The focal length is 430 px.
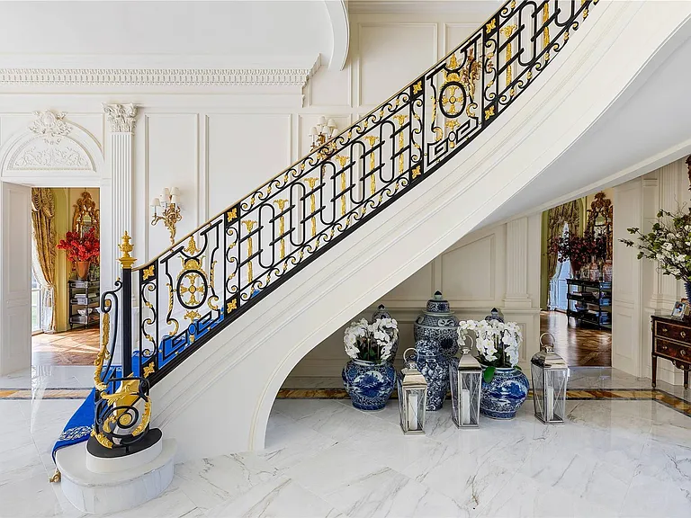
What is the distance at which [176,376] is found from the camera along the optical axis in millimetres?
2955

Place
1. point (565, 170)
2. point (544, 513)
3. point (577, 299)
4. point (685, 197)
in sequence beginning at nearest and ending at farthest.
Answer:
1. point (544, 513)
2. point (565, 170)
3. point (685, 197)
4. point (577, 299)

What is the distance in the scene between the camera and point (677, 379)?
178 inches

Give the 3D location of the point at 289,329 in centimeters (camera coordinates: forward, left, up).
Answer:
(310, 40, -51)

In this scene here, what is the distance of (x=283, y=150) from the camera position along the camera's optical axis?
4.88 m

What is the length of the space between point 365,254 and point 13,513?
252cm

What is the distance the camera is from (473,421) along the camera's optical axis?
3.50 meters

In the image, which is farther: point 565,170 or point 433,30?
point 433,30

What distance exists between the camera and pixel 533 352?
4.89m

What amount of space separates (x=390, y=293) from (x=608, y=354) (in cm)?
356

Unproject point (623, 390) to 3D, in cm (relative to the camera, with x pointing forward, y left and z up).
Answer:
(438, -282, -134)

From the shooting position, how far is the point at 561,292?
10.5 m

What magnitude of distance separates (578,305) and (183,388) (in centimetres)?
868

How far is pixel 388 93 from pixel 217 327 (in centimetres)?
329

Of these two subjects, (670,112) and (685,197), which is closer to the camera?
(670,112)

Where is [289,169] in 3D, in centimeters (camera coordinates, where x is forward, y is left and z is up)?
(304, 40, 63)

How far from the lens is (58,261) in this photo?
8.31m

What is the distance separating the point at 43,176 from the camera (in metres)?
4.91

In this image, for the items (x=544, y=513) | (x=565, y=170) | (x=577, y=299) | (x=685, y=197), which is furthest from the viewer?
(x=577, y=299)

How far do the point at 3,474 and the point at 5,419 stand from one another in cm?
115

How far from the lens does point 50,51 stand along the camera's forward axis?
474cm

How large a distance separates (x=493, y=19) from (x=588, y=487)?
10.2ft
